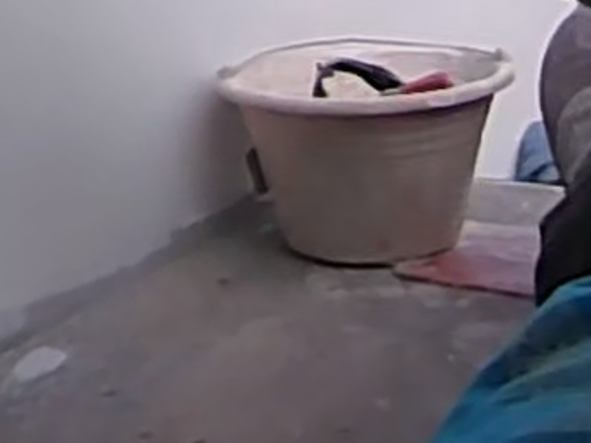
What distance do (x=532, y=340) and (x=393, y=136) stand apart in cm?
55.5

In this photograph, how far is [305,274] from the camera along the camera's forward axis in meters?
1.010

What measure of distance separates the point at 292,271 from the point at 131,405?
251mm

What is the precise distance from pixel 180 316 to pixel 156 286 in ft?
0.234

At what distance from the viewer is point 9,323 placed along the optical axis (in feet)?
2.912

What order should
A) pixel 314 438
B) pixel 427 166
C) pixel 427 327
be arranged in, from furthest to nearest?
pixel 427 166, pixel 427 327, pixel 314 438

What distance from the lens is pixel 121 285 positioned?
3.311 ft

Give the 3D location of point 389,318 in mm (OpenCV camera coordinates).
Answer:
(70, 72, 896)

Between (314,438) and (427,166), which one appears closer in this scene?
(314,438)

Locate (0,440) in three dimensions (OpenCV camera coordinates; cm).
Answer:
(-17.7, 13.1, 75.7)

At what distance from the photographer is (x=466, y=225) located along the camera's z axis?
3.518ft

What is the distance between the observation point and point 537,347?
1.370 feet

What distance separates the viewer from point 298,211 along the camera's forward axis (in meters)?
1.034

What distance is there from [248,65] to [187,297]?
229 mm

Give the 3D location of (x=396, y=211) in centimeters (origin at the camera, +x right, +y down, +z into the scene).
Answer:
(8.3, -0.8, 97.9)

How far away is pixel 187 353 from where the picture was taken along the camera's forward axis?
0.869 meters

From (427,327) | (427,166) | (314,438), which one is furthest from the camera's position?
(427,166)

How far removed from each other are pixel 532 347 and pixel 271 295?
0.559 metres

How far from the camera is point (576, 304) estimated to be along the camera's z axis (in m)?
0.416

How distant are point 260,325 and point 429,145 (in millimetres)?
205

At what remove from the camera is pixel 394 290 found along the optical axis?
37.60 inches

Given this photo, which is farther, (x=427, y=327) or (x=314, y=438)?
(x=427, y=327)
